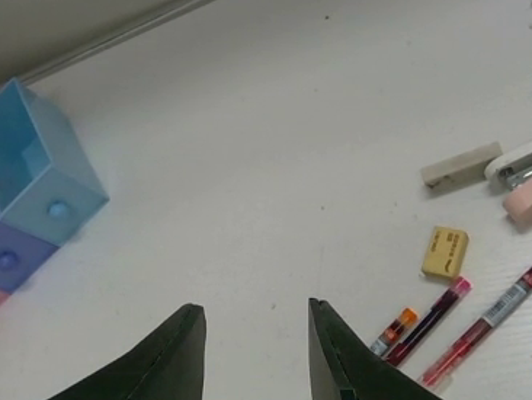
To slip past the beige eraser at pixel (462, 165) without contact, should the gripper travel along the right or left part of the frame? left
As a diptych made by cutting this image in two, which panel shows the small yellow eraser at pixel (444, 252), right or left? right
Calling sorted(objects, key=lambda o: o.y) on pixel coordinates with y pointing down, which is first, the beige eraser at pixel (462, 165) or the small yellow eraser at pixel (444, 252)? the beige eraser
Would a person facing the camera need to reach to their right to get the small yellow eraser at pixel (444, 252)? no
